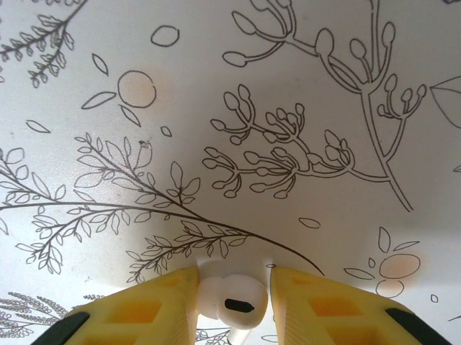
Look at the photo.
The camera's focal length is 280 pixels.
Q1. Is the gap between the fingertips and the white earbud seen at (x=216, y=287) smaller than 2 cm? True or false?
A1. true

